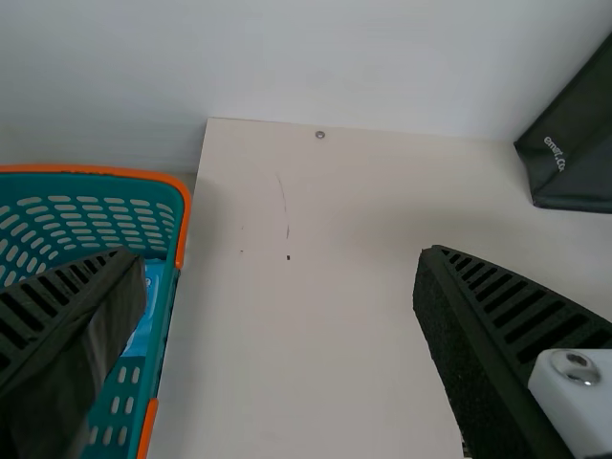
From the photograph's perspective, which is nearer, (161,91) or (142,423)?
(142,423)

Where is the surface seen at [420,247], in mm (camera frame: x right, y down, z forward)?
(149, 31, 486)

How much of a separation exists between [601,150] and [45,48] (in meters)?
0.692

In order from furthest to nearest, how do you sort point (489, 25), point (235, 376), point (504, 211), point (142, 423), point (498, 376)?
1. point (504, 211)
2. point (489, 25)
3. point (235, 376)
4. point (142, 423)
5. point (498, 376)

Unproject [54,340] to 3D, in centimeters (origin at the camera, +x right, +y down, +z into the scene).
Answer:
(-5.0, 2.3, 7.4)

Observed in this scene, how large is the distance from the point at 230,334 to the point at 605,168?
50.2cm

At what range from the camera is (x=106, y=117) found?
557 millimetres

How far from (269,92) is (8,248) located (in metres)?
0.396

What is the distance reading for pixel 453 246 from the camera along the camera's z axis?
492mm

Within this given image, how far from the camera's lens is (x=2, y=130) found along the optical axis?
0.571 meters

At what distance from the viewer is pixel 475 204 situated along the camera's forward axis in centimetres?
52.9

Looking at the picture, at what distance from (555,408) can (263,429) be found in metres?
0.361

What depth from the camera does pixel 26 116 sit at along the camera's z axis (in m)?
0.554

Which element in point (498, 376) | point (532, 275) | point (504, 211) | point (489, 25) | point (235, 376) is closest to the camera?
point (498, 376)

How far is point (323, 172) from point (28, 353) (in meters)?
0.477

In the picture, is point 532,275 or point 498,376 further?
point 532,275

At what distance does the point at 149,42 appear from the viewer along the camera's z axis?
17.94 inches

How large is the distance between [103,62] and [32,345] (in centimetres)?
51.3

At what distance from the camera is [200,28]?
44.0 centimetres

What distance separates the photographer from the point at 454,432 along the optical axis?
0.381 metres

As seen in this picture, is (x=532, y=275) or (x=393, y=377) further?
(x=532, y=275)

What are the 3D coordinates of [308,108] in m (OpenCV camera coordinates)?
(0.003, -0.168, 0.545)

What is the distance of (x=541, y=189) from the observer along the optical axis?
516 millimetres
